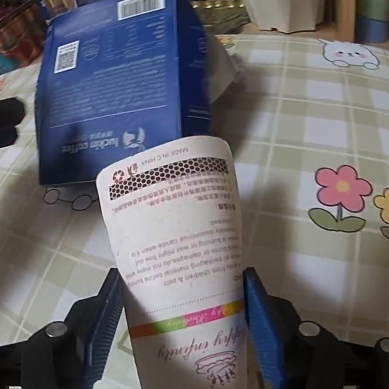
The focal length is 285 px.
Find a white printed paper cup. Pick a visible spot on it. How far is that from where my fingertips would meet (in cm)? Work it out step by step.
Where the fingertips would meet: at (184, 284), depth ~ 12.9 cm
White printed paper cup: at (178, 233), depth ~ 10.6 cm
Forward = object depth - fingertip depth = 10.6 - 12.9 = -2.3 cm
Right of the fingertips ~ -0.3 cm
Down from the fingertips ~ -2.6 cm
Total distance = sqrt(forward**2 + right**2 + down**2) = sqrt((-2.3)**2 + (-0.3)**2 + (-2.6)**2) = 3.5 cm
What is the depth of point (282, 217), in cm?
16.8
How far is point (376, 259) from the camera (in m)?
0.136
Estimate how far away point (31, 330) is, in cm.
16.2
